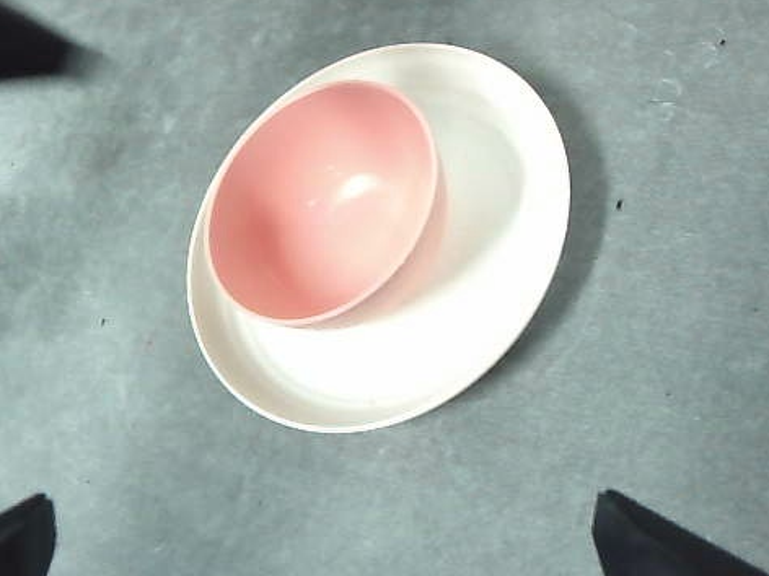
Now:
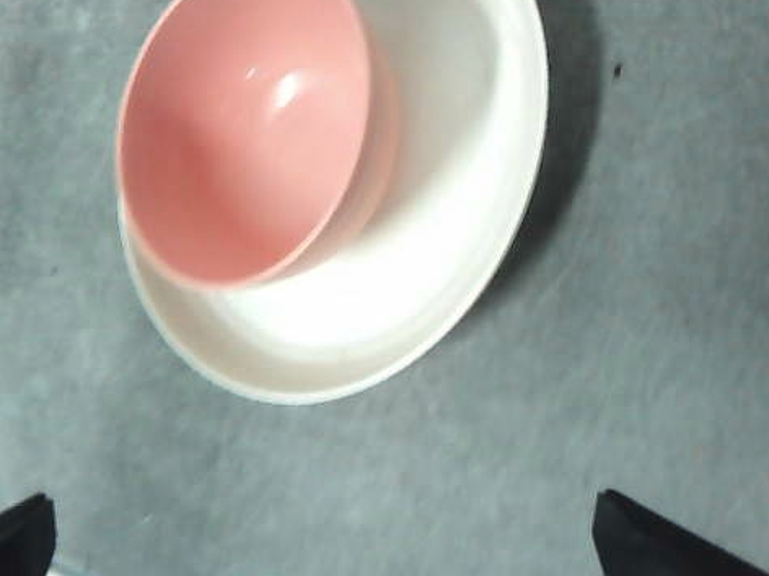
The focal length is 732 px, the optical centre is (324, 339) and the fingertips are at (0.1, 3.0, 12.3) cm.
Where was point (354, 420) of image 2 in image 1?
[376, 461]
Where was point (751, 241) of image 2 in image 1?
[720, 336]
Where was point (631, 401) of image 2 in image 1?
[621, 454]
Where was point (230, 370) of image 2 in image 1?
[267, 406]
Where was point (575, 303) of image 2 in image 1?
[577, 374]
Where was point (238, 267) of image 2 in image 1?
[297, 311]
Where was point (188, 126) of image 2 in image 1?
[266, 203]
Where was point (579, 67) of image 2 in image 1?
[588, 199]
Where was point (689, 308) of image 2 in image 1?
[670, 383]
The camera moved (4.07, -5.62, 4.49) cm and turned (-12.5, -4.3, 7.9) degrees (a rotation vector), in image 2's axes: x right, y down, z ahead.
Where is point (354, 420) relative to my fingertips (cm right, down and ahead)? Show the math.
Same point in image 1: (376, 461)
Lens distortion: small
Without the rotation = (376, 461) rotated by (12.5, 4.3, -7.9) degrees = (436, 289)
Parallax in y = 289 - 420 = -131 px
Pixels from centre = 289 - 339 = -50 px
Depth = (focal length * move down - pixels from centre * move ahead) / parallax = (732 * (-5.62) - (-50) * 4.49) / (-131) = (-4113.84 - (-224.5)) / (-131) = -3889.34 / (-131) = 29.7 cm
Right of the camera = (x - centre x) * depth / focal length = (354 - 324) * 29.7 / 732 = 1.2 cm
Down from the camera = (y - centre y) * depth / focal length = (420 - 339) * 29.7 / 732 = 3.3 cm
Offset = (right, down, depth) - fingertips = (1.2, 3.3, 29.7) - (0.1, 3.0, 12.3) = (1.1, 0.3, 17.4) cm
Would closing now pinch that exact spot? no
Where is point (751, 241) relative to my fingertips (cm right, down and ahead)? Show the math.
Same point in image 1: (720, 336)
Lens distortion: small
Without the rotation = (720, 336) rotated by (12.5, 4.3, -7.9) degrees = (794, 106)
Parallax in y = 106 - 241 = -135 px
Pixels from centre = 106 - 339 = -233 px
Depth = (focal length * move down - pixels from centre * move ahead) / parallax = (732 * (-5.62) - (-233) * 4.49) / (-135) = (-4113.84 - (-1046.17)) / (-135) = -3067.67 / (-135) = 22.7 cm
Right of the camera = (x - centre x) * depth / focal length = (751 - 324) * 22.7 / 732 = 13.2 cm
Down from the camera = (y - centre y) * depth / focal length = (241 - 339) * 22.7 / 732 = -3.0 cm
Offset = (right, down, depth) - fingertips = (13.2, -3.0, 22.7) - (0.1, 3.0, 12.3) = (13.1, -6.0, 10.4) cm
Would closing now pinch that exact spot? no
